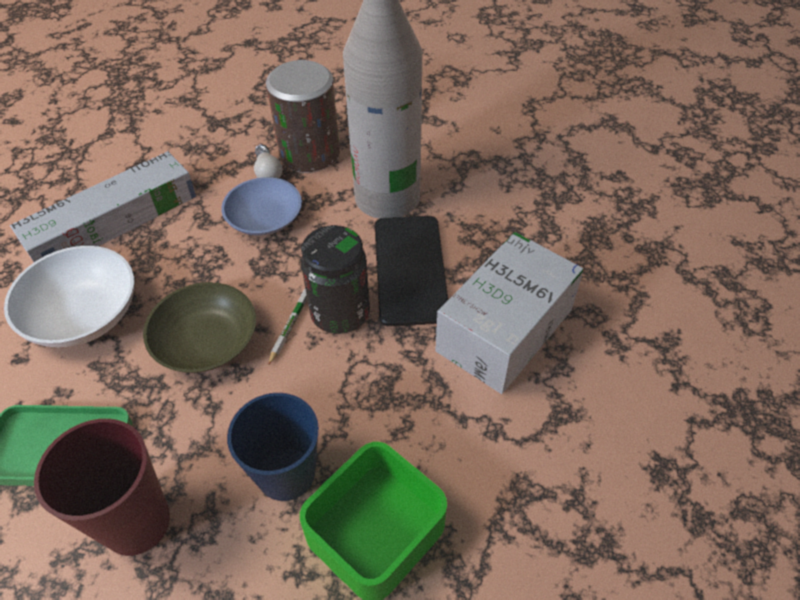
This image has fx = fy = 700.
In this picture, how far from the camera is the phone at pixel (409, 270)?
Somewhere near 0.736m.
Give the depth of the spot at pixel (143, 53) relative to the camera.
Its depth is about 1.004m.
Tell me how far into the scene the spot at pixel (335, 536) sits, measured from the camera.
The camera is 0.568m from the spot at pixel (335, 536).
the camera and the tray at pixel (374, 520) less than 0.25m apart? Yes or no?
No.
